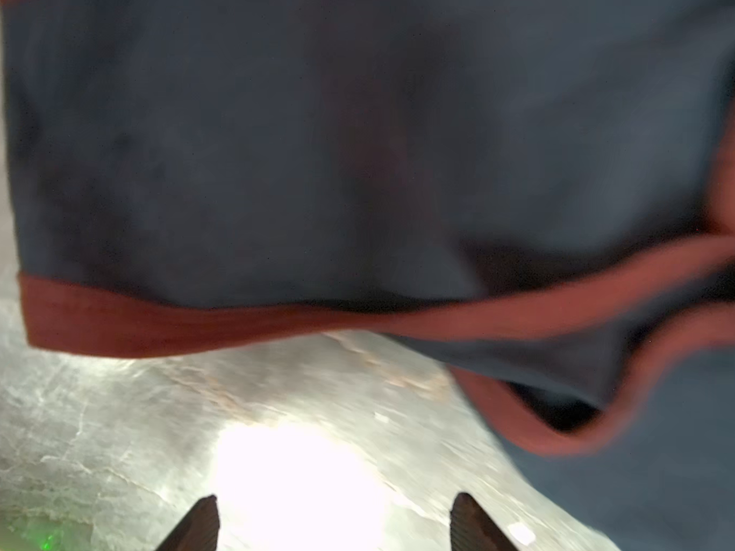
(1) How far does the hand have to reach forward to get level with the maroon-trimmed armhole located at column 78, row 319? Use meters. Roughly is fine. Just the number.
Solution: 0.04
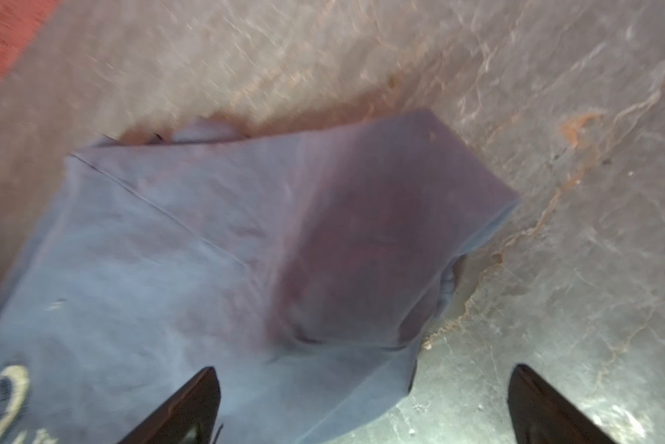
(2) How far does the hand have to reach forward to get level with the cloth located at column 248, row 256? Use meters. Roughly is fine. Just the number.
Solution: 0.07
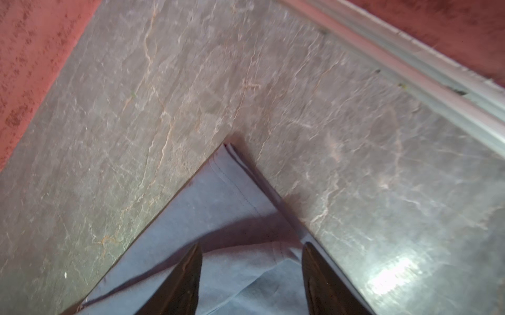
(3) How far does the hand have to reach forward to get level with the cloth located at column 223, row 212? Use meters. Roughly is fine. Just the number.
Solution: 0.08
